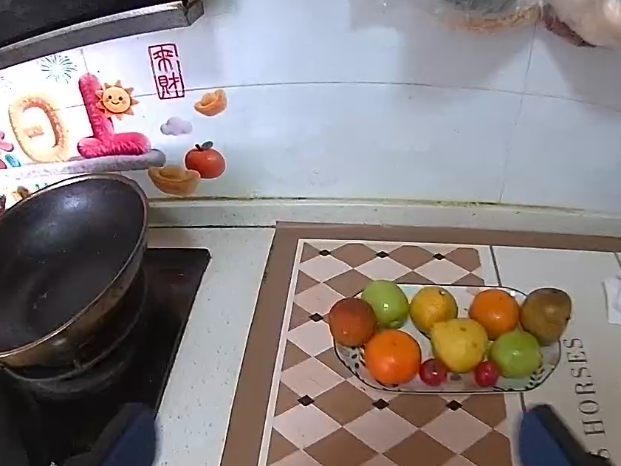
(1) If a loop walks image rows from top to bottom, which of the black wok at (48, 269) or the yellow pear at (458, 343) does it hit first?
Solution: the black wok
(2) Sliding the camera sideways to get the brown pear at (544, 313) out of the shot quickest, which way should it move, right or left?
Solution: left
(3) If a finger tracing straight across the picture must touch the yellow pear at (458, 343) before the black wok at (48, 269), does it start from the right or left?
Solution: right
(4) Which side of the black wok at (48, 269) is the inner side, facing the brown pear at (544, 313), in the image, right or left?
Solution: right
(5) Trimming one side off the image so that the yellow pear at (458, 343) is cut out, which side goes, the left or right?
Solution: right
